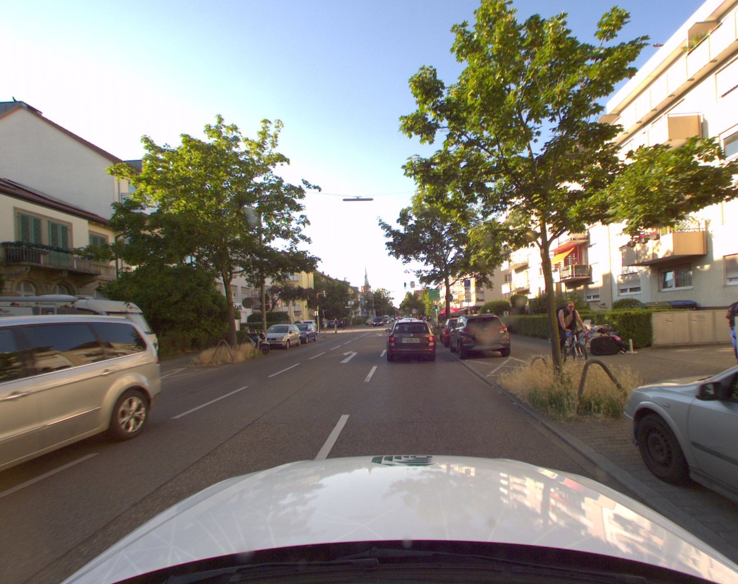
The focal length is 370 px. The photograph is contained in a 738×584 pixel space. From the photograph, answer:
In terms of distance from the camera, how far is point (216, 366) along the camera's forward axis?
15.1 meters

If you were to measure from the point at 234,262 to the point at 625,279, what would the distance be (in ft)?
77.0

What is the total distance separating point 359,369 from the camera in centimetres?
1095

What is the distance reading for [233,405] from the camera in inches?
273

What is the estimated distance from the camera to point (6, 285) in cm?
1827

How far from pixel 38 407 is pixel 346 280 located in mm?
72788

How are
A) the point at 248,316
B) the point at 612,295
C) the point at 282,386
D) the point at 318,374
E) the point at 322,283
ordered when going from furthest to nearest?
the point at 322,283, the point at 248,316, the point at 612,295, the point at 318,374, the point at 282,386

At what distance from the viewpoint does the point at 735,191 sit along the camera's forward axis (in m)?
5.60

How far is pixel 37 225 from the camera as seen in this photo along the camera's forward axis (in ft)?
66.0

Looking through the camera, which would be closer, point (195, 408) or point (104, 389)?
point (104, 389)

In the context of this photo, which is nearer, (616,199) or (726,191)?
(616,199)

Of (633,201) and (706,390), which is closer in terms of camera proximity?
(706,390)

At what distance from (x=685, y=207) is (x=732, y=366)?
399 cm

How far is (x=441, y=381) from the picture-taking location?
850 centimetres

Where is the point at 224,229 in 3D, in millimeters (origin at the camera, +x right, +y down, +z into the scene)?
(-4808, -2042, 13063)

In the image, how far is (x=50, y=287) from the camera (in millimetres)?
20253

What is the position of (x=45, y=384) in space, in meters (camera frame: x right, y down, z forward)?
(-3.38, 0.97, 4.14)

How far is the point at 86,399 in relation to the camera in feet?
15.0

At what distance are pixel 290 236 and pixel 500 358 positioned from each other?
433 inches

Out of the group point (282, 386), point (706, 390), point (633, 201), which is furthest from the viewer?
point (282, 386)

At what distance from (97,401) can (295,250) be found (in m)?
14.2

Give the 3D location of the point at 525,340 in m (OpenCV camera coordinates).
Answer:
(8.12, 2.49, 18.52)

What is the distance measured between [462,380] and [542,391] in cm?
282
